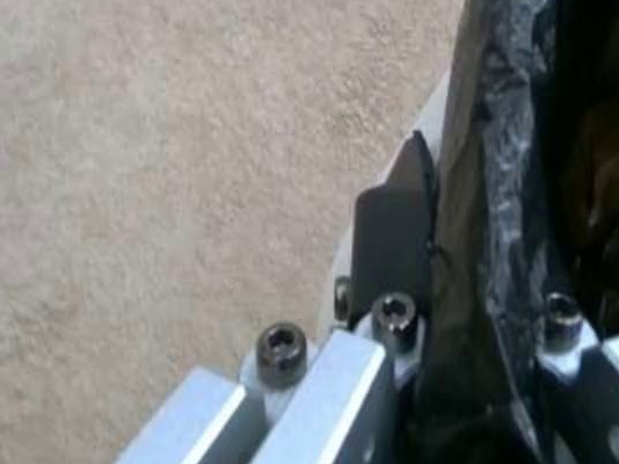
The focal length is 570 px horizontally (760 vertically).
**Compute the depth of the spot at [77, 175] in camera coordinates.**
489mm, roughly.

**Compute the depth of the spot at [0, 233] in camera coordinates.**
465mm, roughly.

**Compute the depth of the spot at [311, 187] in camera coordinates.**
522mm, roughly.

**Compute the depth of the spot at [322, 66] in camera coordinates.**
568mm, roughly.

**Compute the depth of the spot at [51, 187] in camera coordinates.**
483mm, roughly.

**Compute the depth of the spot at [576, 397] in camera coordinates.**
87mm, roughly.

